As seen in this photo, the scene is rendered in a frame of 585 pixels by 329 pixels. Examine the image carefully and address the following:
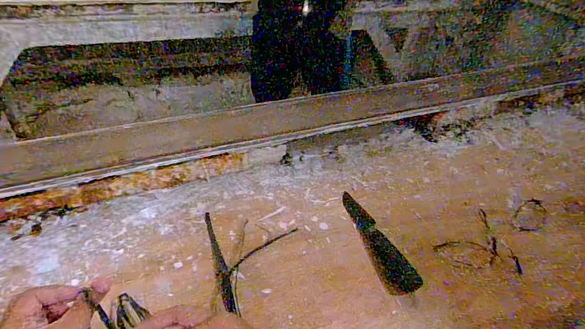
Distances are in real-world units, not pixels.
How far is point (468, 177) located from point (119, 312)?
24.28 inches

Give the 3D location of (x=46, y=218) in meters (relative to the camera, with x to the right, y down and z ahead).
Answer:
(-0.364, 0.079, 0.523)

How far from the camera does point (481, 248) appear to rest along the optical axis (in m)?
0.539

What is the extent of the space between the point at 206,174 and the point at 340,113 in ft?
1.190

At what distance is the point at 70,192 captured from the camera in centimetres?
52.0

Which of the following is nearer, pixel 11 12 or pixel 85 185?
pixel 85 185

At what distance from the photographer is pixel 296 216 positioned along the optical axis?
0.567 m

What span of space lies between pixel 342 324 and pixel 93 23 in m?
1.297

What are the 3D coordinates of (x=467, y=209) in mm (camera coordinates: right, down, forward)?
(300, 78, 607)

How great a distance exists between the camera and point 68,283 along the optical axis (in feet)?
1.467

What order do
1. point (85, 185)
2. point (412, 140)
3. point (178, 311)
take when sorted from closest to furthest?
1. point (178, 311)
2. point (85, 185)
3. point (412, 140)

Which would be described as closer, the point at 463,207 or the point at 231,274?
the point at 231,274

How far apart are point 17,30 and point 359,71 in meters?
1.186

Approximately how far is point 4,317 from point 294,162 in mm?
461

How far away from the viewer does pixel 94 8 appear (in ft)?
4.001

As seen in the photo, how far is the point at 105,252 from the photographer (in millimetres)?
489

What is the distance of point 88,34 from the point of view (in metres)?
1.244

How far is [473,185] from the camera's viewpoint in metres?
0.650

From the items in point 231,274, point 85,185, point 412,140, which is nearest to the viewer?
point 231,274

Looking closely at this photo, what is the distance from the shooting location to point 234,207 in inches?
22.30

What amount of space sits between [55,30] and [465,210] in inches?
54.21

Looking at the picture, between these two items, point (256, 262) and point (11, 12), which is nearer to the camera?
point (256, 262)

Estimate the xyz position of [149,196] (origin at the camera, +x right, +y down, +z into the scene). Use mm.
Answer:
(-231, 52, 573)
